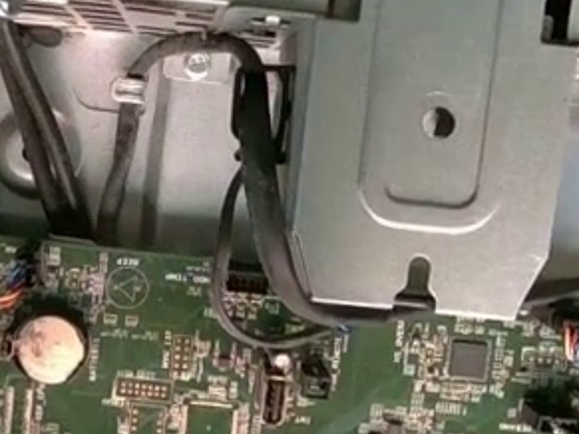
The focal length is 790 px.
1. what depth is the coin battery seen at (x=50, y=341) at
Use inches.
8.7
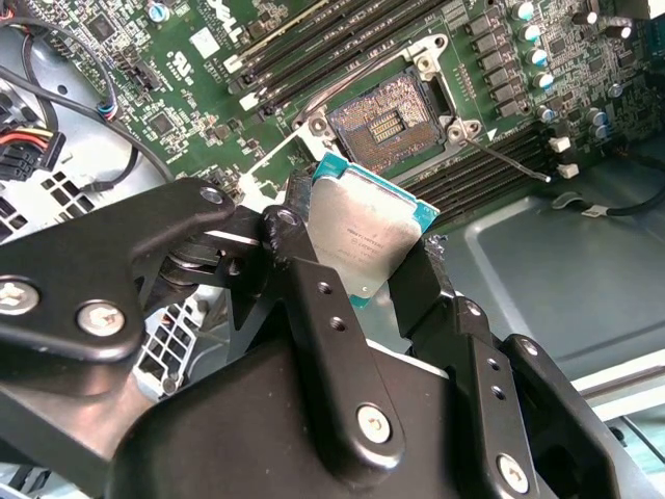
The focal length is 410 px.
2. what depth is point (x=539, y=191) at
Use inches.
11.0
